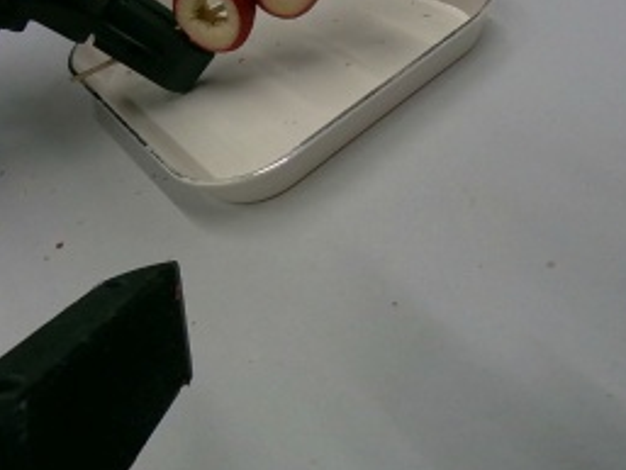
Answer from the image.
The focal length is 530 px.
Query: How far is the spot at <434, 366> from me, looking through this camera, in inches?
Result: ~5.4 inches.
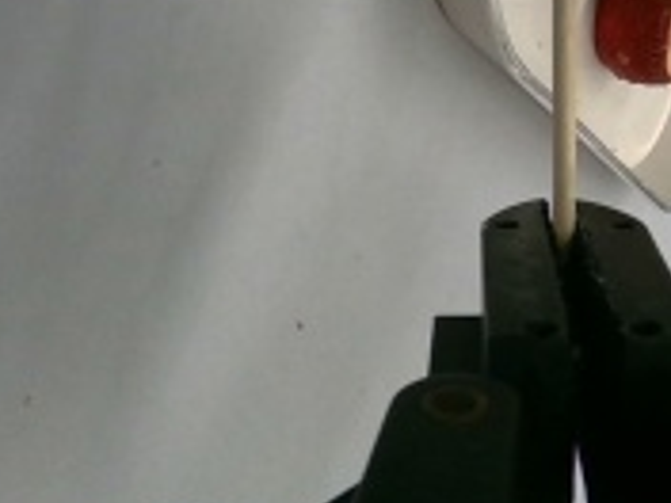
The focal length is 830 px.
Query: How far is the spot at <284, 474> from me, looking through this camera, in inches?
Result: ~6.3 inches.
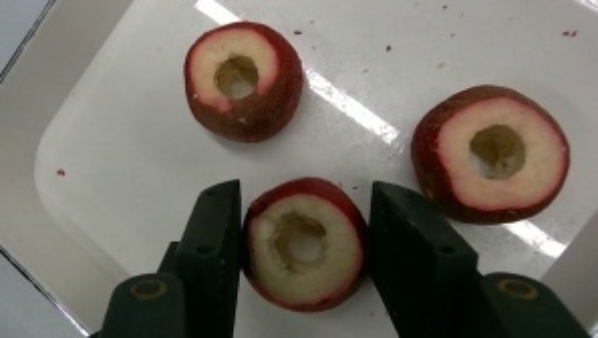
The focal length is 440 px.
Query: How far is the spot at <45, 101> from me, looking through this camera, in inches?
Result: ~5.0 inches.
